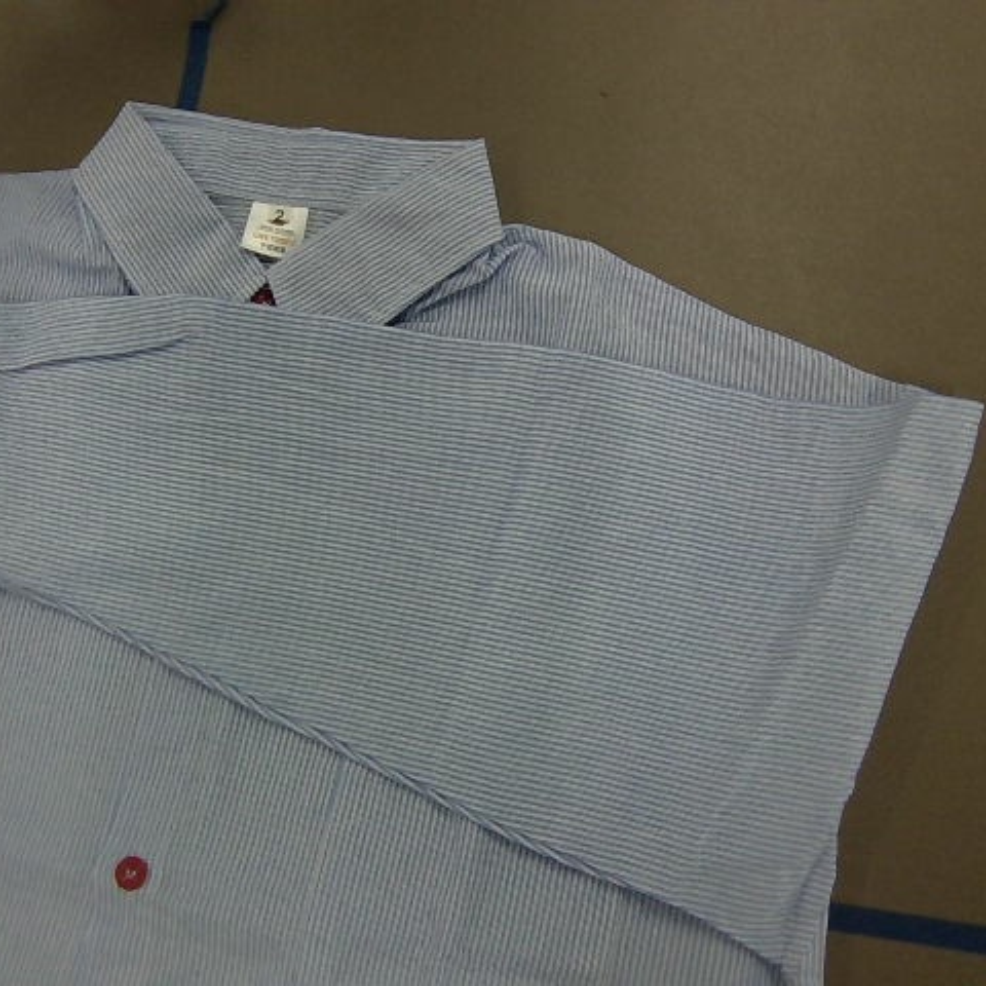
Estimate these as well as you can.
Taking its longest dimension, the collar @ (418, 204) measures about 0.186 m.
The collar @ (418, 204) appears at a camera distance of 0.404 m.
